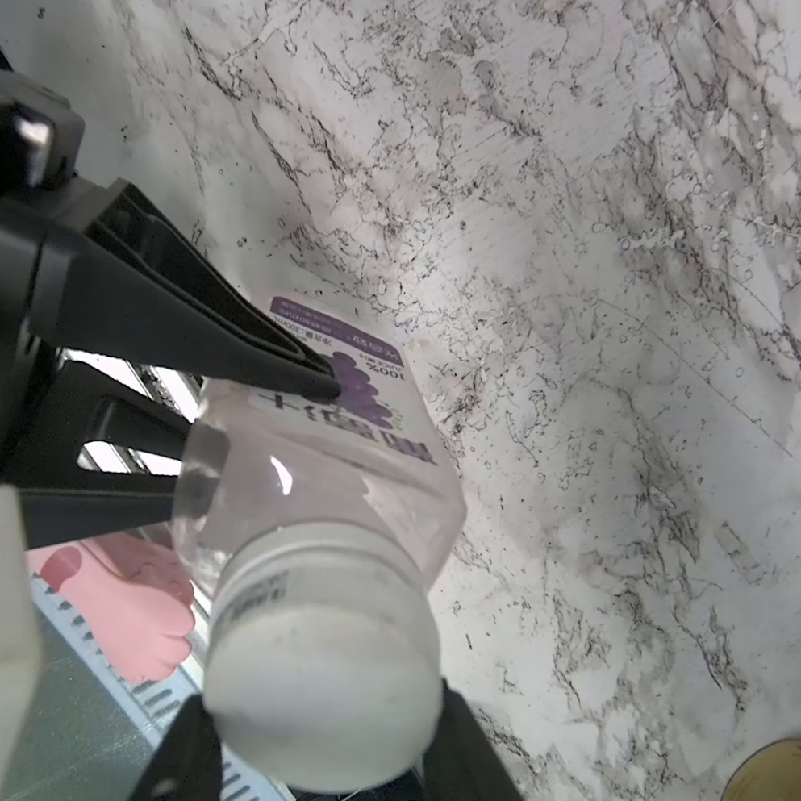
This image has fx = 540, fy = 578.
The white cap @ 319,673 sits 0.023 m from the gripper's fingertips.
